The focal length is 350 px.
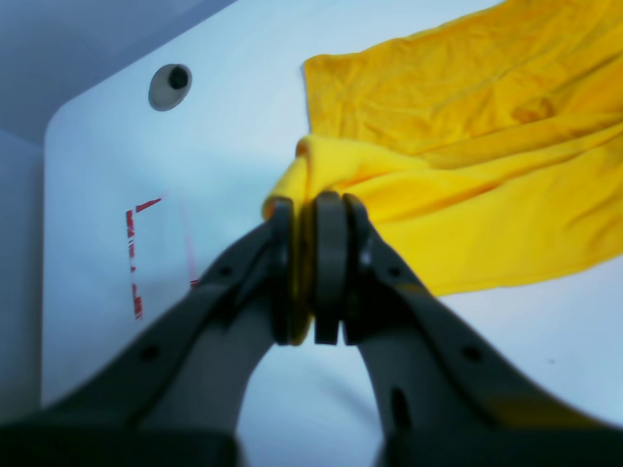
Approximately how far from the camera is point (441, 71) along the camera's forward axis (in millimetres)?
319

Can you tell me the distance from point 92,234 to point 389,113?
0.388 meters

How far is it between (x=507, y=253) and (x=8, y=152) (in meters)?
0.793

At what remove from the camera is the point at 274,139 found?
373 millimetres

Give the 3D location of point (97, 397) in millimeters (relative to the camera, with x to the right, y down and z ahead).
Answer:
(-32, 25, 53)

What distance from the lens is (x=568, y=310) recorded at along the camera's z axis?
0.236 m

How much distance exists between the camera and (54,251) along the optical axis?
1.555ft

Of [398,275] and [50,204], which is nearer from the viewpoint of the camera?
[398,275]

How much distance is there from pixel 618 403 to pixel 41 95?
32.54 inches

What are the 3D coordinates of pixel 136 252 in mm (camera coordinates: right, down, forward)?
(-202, 22, 409)

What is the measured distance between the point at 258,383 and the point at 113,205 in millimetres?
298

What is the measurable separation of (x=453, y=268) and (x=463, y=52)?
203 mm

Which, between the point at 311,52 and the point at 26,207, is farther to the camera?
the point at 26,207

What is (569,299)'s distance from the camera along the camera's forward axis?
237 millimetres

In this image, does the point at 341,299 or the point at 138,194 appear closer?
the point at 341,299

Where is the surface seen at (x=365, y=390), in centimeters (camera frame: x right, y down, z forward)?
(4.2, 12.3, 27.4)

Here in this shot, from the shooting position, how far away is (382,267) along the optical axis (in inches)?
3.42

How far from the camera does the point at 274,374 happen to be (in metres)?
0.306

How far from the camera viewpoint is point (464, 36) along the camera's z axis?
0.317 m

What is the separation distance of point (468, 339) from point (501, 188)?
0.666ft

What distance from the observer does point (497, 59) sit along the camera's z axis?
11.83 inches

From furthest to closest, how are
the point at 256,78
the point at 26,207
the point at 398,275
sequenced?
1. the point at 26,207
2. the point at 256,78
3. the point at 398,275

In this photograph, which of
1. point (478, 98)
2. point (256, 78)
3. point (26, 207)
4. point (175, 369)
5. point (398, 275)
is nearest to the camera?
point (175, 369)
